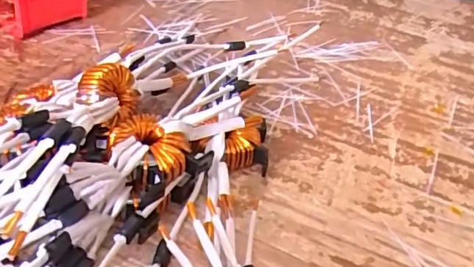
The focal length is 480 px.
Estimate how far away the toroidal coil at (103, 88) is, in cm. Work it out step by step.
Opposite edges: (108, 62), (109, 128)
Real size ≈ 8.0 cm
Size in the image = √((109 - 108)² + (128 - 62)²) = 66 px
Distance = focal length · real size / size in the image = 480 · 8.0 / 66 = 58.2 cm
